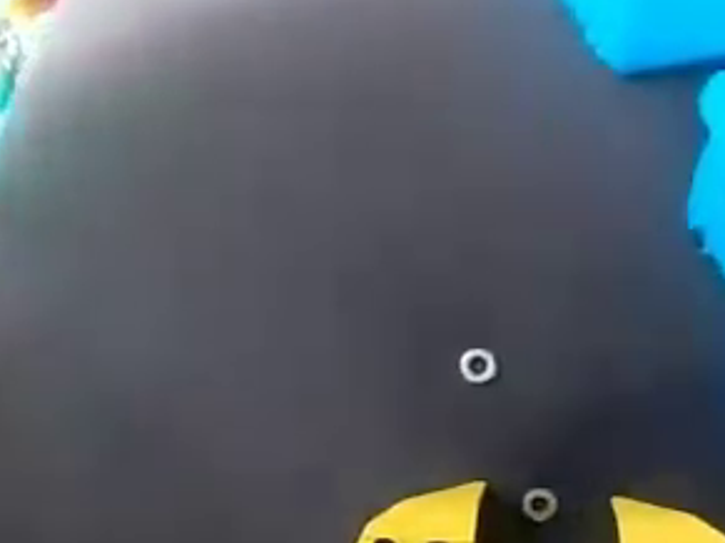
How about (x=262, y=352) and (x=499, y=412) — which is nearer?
(x=499, y=412)

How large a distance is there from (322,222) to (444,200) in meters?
0.042

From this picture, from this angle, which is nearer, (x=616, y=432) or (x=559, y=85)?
(x=616, y=432)

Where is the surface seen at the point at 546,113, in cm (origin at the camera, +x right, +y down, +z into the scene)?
(6.4, -5.7, 17.5)

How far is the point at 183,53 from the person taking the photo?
0.255 meters

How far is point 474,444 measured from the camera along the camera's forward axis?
0.132 m

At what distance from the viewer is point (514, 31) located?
7.89 inches

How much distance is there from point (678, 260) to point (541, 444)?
0.230 ft

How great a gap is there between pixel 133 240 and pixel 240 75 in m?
0.087

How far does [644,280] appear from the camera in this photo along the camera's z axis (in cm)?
13.8

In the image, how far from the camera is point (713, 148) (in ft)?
0.377

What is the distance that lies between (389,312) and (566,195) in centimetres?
6.7

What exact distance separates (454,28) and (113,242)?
170 mm

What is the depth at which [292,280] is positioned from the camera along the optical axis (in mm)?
171

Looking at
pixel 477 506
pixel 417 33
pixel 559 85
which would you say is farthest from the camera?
pixel 417 33

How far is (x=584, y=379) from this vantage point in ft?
0.430

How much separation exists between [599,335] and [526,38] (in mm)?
131

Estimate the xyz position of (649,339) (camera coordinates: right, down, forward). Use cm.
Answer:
(7.8, 2.0, 13.0)

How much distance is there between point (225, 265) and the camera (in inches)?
7.13

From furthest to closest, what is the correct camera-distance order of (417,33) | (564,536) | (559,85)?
1. (417,33)
2. (559,85)
3. (564,536)

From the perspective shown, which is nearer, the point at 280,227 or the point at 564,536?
the point at 564,536

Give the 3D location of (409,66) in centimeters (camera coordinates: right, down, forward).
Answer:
(1.5, -8.3, 20.3)

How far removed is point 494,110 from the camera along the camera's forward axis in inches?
7.14
